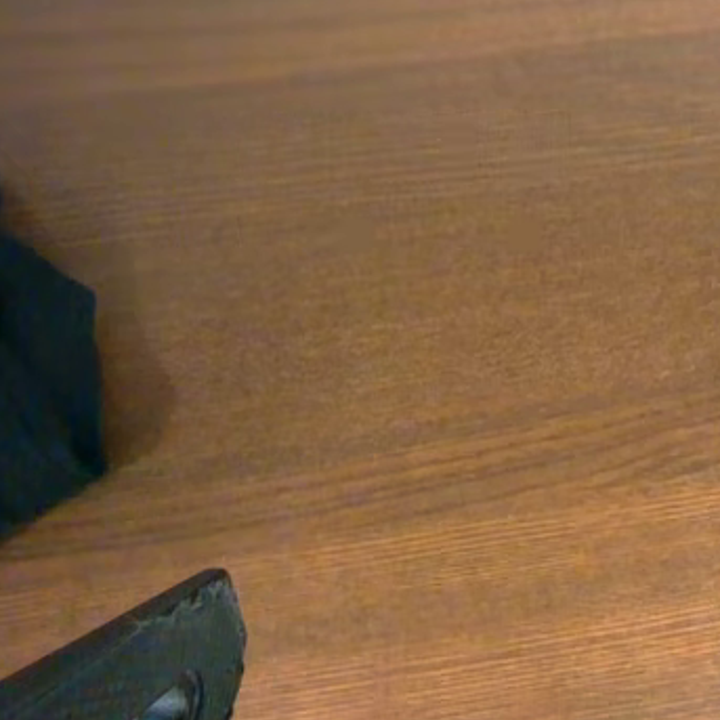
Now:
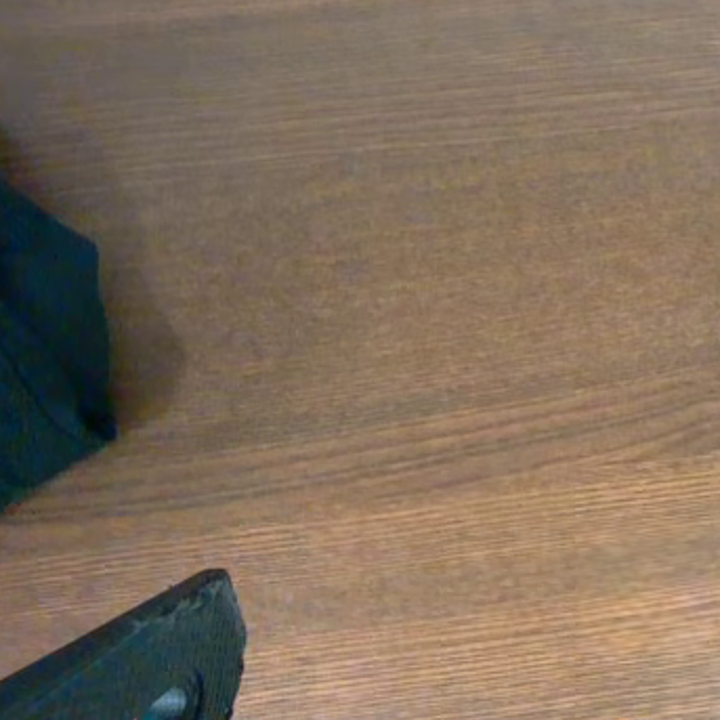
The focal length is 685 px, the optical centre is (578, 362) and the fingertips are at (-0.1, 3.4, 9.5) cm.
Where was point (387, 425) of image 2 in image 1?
[369, 456]
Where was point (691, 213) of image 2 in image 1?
[657, 255]
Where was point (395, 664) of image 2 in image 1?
[377, 689]
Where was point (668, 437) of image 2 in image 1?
[638, 463]
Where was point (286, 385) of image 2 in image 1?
[273, 420]
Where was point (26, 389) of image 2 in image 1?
[22, 424]
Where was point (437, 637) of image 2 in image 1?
[418, 661]
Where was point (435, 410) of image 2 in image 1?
[415, 441]
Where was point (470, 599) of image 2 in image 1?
[449, 623]
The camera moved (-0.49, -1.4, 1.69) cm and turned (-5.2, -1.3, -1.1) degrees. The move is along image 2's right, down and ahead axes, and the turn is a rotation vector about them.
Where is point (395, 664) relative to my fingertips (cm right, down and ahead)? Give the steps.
Match in image 1: (377, 689)
Lens distortion: small
With the camera's turn undone = (377, 689) rotated by (5.2, 1.3, 1.1) degrees = (396, 610)
Shift in y = 610 - 664 = -54 px
Pixels from centre = 610 - 362 = 248 px
Depth = (focal length * move down - pixels from centre * move ahead) / shift = (685 * (-1.4) - 248 * 1.69) / (-54) = (-959 - 419.12) / (-54) = -1378.12 / (-54) = 25.5 cm
Right of the camera = (x - centre x) * depth / focal length = (395 - 578) * 25.5 / 685 = -6.8 cm
Down from the camera = (y - centre y) * depth / focal length = (664 - 362) * 25.5 / 685 = 11.2 cm
Offset = (right, down, depth) - fingertips = (-6.8, 11.2, 25.5) - (-0.1, 3.4, 9.5) = (-6.7, 7.8, 16.0) cm
Would the fingertips close on that exact spot? no
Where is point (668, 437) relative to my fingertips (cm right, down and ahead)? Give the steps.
Match in image 1: (638, 463)
Lens distortion: small
With the camera's turn undone = (638, 463) rotated by (5.2, 1.3, 1.1) degrees = (652, 402)
Shift in y = 402 - 437 = -35 px
Pixels from centre = 402 - 362 = 40 px
Depth = (focal length * move down - pixels from centre * move ahead) / shift = (685 * (-1.4) - 40 * 1.69) / (-35) = (-959 - 67.6) / (-35) = -1026.6 / (-35) = 29.3 cm
Right of the camera = (x - centre x) * depth / focal length = (668 - 578) * 29.3 / 685 = 3.8 cm
Down from the camera = (y - centre y) * depth / focal length = (437 - 362) * 29.3 / 685 = 3.2 cm
Offset = (right, down, depth) - fingertips = (3.8, 3.2, 29.3) - (-0.1, 3.4, 9.5) = (3.9, -0.2, 19.8) cm
Would the fingertips close on that exact spot? no
